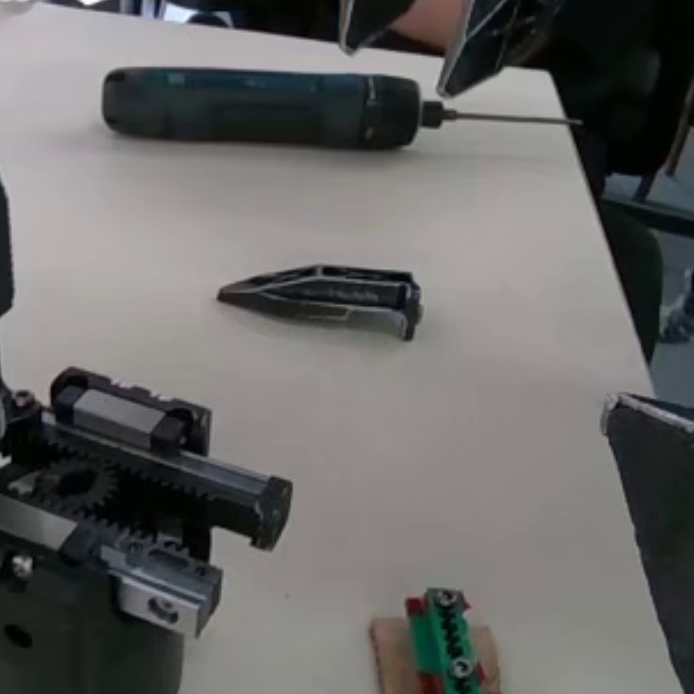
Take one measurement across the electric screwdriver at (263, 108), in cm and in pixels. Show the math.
Actual size ~ 26.8 cm
Opposite edges: (102, 103), (556, 118)
Size in the image = sqrt((556 - 102)**2 + (118 - 103)**2) = 454 px
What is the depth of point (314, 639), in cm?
22.9
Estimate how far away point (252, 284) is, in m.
0.353
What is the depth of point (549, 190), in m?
0.469
